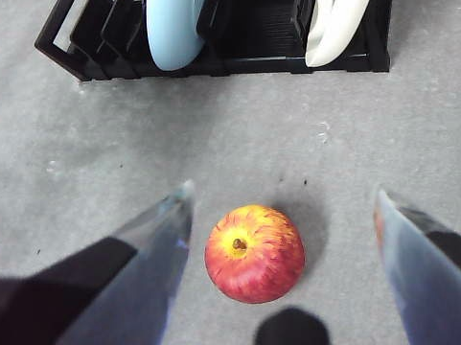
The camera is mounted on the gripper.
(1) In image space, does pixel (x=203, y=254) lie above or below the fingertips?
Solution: below
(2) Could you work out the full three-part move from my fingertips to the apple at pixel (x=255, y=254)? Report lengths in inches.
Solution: left by 1 / down by 5 / forward by 5
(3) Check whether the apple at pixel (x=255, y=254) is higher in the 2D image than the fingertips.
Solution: no
